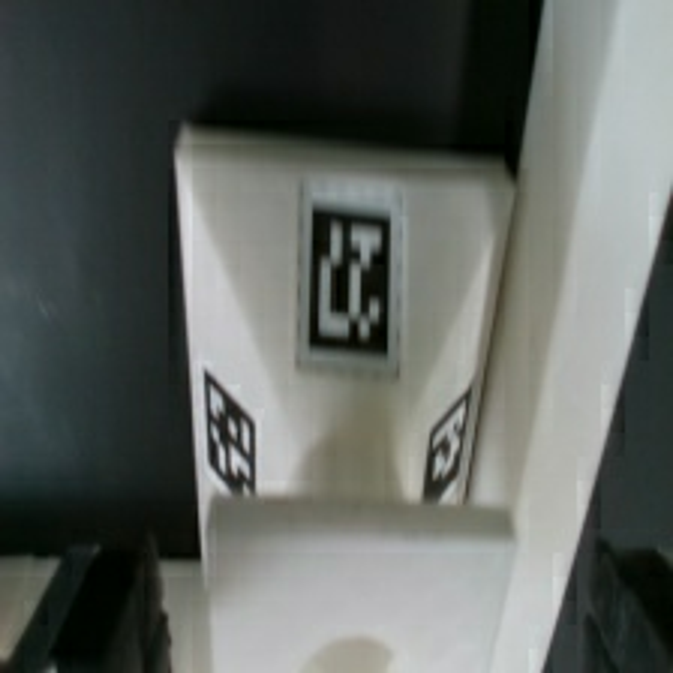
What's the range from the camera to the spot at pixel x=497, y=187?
The camera is 0.117 meters from the spot at pixel x=497, y=187.
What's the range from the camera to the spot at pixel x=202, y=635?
The camera is 0.159 meters from the spot at pixel x=202, y=635.
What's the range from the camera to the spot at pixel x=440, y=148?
The camera is 0.126 meters from the spot at pixel x=440, y=148.
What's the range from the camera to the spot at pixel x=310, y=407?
The camera is 0.118 meters from the spot at pixel x=310, y=407.
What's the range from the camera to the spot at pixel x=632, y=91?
The camera is 0.093 meters from the spot at pixel x=632, y=91.
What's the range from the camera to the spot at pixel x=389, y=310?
The camera is 0.117 meters from the spot at pixel x=389, y=310.
